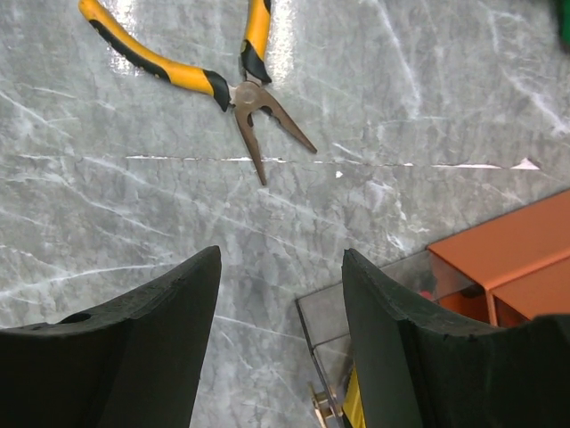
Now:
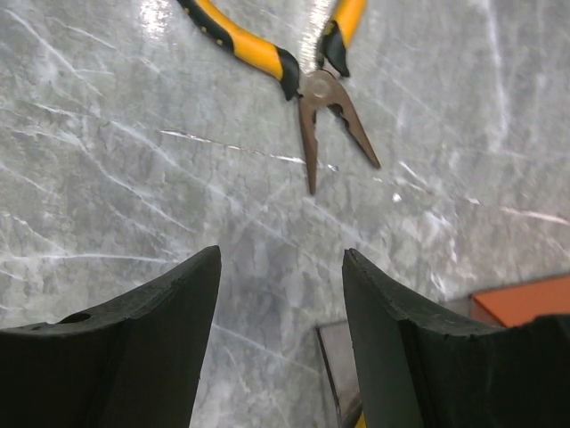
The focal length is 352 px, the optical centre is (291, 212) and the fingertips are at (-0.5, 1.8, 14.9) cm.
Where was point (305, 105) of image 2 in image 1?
[239, 112]
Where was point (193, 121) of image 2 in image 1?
[151, 144]
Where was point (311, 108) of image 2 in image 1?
[245, 114]
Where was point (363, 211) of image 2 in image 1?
[313, 191]
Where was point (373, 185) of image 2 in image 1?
[316, 168]
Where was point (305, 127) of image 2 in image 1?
[243, 130]
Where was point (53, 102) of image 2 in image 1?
[34, 150]
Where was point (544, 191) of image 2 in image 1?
[468, 144]
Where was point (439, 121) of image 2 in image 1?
[359, 102]
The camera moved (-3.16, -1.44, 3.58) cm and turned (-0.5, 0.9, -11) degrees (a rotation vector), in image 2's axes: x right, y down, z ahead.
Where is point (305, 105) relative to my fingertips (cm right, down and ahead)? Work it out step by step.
Match in image 1: (239, 112)
Lens distortion: small
With the camera's turn undone = (239, 112) rotated by (0.5, -0.9, 11) degrees = (254, 100)
Shift in x = 254 - 305 = -51 px
Pixels from centre = 254 - 291 = -37 px
Depth = (focal length * move right - pixels from centre * move ahead) / shift = (352 * (-3.16) - (-37) * 3.58) / (-51) = (-1112.32 - (-132.46)) / (-51) = -979.86 / (-51) = 19.2 cm
Right of the camera = (x - centre x) * depth / focal length = (305 - 291) * 19.2 / 352 = 0.8 cm
Down from the camera = (y - centre y) * depth / focal length = (105 - 212) * 19.2 / 352 = -5.8 cm
Offset = (right, down, depth) - fingertips = (0.8, -5.8, 19.2) - (-0.5, 1.8, 14.9) = (1.3, -7.6, 4.3) cm
Between the fingers? no
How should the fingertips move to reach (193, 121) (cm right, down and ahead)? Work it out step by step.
Match in image 1: (151, 144)
Lens distortion: small
With the camera's turn undone = (151, 144) rotated by (0.5, -0.9, 11) degrees = (160, 114)
Shift in x = 160 - 193 = -33 px
Pixels from centre = 160 - 291 = -131 px
Depth = (focal length * move right - pixels from centre * move ahead) / shift = (352 * (-3.16) - (-131) * 3.58) / (-33) = (-1112.32 - (-468.98)) / (-33) = -643.34 / (-33) = 19.5 cm
Right of the camera = (x - centre x) * depth / focal length = (193 - 291) * 19.5 / 352 = -5.4 cm
Down from the camera = (y - centre y) * depth / focal length = (121 - 212) * 19.5 / 352 = -5.0 cm
Offset = (right, down, depth) - fingertips = (-5.4, -5.0, 19.5) - (-0.5, 1.8, 14.9) = (-4.9, -6.8, 4.6) cm
Between the fingers? no
